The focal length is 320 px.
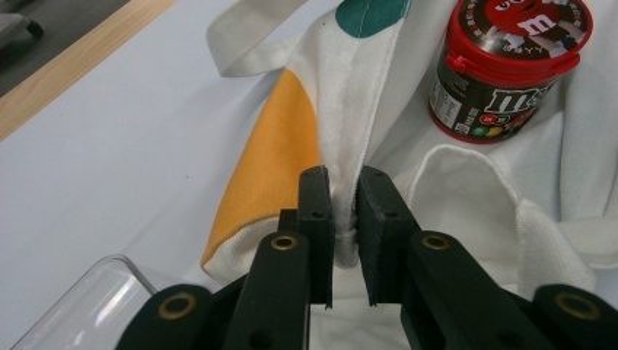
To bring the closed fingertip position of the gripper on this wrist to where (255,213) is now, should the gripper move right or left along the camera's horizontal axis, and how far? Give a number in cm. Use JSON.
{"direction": "left", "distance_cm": 2.9}

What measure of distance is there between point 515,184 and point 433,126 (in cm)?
6.5

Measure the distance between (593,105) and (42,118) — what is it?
417 mm

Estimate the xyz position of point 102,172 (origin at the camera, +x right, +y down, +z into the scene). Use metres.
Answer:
(-0.163, -0.002, 0.248)

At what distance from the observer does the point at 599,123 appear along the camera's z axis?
0.171 m

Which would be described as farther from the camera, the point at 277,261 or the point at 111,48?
the point at 111,48

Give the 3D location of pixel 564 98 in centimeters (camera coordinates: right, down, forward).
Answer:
(15.4, -4.6, 18.9)

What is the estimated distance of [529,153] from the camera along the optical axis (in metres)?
0.182

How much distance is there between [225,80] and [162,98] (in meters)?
0.057

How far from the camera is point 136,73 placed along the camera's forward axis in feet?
0.967

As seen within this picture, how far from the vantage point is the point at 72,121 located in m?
0.278

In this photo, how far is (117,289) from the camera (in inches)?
7.71

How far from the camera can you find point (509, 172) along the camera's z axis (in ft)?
0.591

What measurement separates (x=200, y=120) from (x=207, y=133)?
0.016m

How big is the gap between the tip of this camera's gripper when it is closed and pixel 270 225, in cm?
2.7

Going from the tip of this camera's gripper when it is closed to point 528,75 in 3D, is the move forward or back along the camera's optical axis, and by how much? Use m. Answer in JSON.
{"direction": "forward", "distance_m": 0.039}

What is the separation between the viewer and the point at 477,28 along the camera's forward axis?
0.523 ft

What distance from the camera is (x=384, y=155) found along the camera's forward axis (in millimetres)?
214

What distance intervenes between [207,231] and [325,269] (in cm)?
15.1

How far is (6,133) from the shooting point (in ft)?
1.023

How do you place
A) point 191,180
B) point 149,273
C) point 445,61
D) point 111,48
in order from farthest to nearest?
point 111,48 → point 191,180 → point 149,273 → point 445,61

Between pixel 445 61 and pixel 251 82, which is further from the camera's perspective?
pixel 251 82

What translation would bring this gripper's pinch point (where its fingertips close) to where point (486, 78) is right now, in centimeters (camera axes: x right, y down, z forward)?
(8.1, -5.7, 4.8)

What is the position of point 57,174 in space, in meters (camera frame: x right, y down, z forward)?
(-0.204, -0.001, 0.254)

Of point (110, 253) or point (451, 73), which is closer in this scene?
point (451, 73)

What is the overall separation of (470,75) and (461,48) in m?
0.015

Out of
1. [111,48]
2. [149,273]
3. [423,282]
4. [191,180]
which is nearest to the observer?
[423,282]
